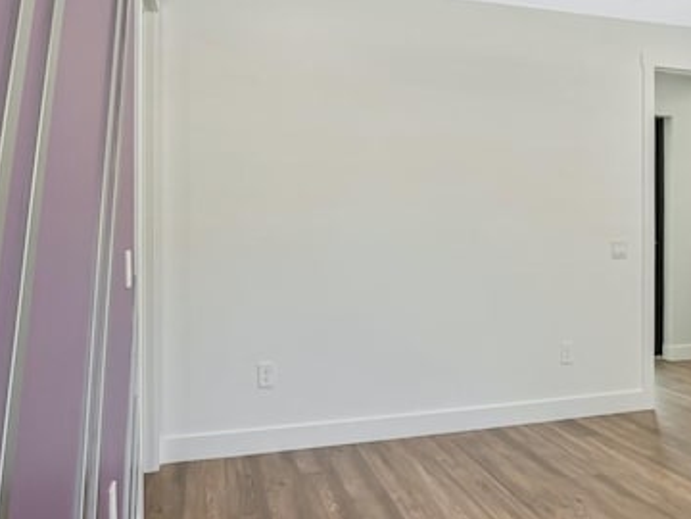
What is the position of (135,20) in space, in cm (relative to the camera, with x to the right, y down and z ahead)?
(-80, -93, 239)

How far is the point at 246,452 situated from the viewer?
3.35 meters

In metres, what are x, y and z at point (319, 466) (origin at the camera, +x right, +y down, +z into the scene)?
(-0.11, 1.04, 3.16)

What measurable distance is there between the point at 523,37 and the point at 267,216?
1.94 meters

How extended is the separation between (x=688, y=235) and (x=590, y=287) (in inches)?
90.3

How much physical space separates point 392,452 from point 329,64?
2.18 metres

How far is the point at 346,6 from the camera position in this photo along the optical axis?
3.38 meters

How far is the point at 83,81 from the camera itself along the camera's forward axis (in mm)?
1476

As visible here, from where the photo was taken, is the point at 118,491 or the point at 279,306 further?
the point at 279,306

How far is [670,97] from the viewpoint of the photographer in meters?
5.18

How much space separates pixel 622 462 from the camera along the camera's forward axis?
3.01m

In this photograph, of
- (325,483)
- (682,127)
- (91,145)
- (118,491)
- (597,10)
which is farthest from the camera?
(682,127)

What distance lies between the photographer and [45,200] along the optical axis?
3.87ft

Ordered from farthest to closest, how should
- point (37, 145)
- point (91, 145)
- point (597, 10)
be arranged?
point (597, 10)
point (91, 145)
point (37, 145)

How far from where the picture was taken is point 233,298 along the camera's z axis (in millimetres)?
3313

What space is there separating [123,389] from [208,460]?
4.19 feet

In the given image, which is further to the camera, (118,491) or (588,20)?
(588,20)

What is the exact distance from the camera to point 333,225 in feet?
11.2

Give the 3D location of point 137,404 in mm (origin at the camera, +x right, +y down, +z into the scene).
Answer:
(-807, 566, 2536)

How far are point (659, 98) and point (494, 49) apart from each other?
257 cm

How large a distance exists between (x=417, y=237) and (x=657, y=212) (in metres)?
3.19

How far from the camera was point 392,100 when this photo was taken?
11.3 feet

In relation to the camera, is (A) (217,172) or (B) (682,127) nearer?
(A) (217,172)
